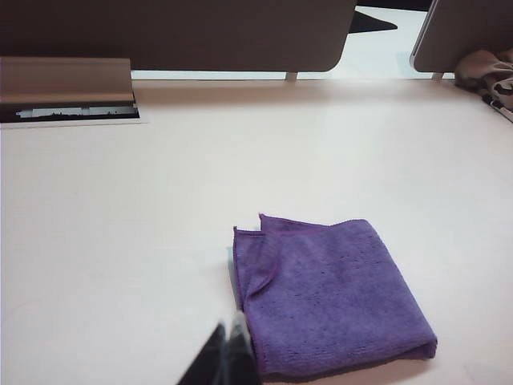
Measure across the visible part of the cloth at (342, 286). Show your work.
True span ≈ 15.8 cm
Edges: (237, 305), (402, 276)
Apparent span = √((402 - 237)² + (305 - 276)²) = 168 px
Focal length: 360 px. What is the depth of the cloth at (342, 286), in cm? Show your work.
Distance = focal length × true span / apparent span = 360 × 15.8 / 168 = 33.9 cm
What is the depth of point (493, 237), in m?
0.45
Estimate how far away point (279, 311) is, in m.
0.30
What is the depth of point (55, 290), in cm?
30.5
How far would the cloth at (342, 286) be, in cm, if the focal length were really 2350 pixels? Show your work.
Distance = focal length × true span / apparent span = 2350 × 15.8 / 168 = 221.0 cm
